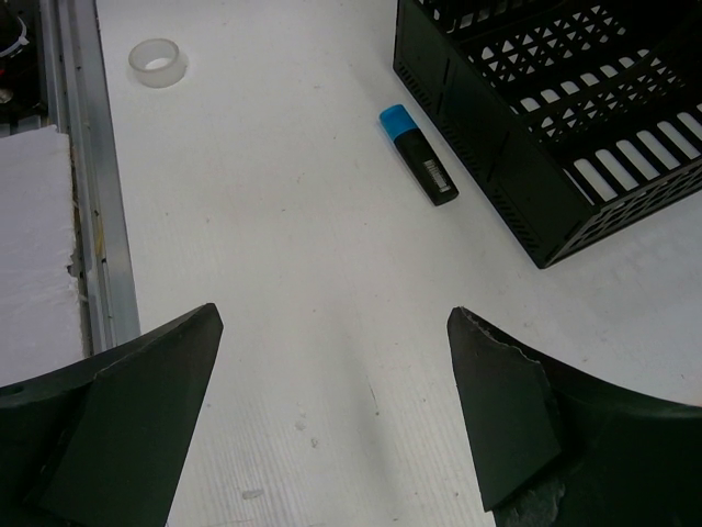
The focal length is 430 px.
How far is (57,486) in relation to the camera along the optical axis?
0.07 metres

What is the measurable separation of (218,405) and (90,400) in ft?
0.82

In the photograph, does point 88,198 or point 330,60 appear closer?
point 88,198

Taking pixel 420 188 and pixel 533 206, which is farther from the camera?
pixel 420 188

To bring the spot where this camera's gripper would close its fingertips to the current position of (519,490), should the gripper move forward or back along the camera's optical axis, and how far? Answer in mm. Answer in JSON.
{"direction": "back", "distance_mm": 60}

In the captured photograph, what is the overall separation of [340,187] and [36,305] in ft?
0.88

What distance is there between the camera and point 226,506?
0.929ft

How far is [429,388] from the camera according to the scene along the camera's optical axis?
310 millimetres

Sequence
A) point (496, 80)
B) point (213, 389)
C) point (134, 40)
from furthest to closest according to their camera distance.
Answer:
point (134, 40), point (496, 80), point (213, 389)

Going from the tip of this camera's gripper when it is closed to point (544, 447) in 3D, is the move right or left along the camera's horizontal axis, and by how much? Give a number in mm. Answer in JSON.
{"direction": "right", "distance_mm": 42}

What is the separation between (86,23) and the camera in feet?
1.60

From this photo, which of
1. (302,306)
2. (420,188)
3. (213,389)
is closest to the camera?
(213,389)

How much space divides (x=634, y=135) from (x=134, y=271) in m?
0.46

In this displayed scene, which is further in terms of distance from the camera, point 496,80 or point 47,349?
point 496,80

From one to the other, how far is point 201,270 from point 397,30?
0.915 ft

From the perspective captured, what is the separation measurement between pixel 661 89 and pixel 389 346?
1.162 feet

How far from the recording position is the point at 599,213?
0.27 metres

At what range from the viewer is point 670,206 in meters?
0.36

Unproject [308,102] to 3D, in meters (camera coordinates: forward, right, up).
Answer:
(0.422, -0.042, 0.165)

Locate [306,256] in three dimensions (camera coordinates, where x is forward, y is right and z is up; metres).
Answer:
(0.355, -0.037, 0.011)

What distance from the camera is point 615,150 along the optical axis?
38.5cm

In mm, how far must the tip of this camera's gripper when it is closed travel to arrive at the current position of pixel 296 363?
182

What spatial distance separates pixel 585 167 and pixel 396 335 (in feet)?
0.76

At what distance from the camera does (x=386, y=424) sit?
302 mm

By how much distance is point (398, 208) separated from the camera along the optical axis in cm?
37.1

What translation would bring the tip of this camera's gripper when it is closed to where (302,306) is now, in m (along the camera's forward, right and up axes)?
(0.189, -0.032, -0.012)

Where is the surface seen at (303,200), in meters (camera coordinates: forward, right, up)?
(0.377, -0.042, 0.061)
